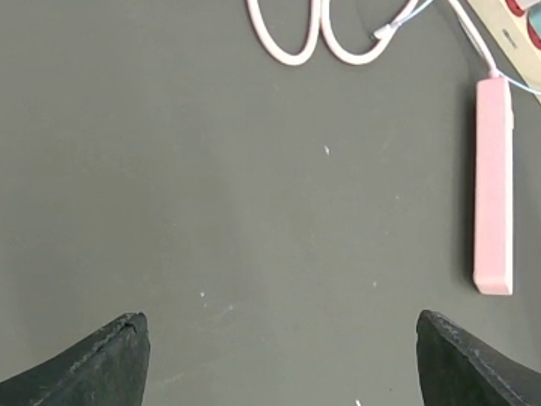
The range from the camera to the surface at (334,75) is 18.3 inches.
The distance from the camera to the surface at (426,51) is 21.6 inches.
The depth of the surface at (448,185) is 20.5 inches.
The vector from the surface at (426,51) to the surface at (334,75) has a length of 5.1 inches.
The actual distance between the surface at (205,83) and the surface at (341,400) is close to 9.1 inches.
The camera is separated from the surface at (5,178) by 11.8 inches.
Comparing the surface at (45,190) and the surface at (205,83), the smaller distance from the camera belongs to the surface at (45,190).
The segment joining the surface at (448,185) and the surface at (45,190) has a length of 13.7 inches.
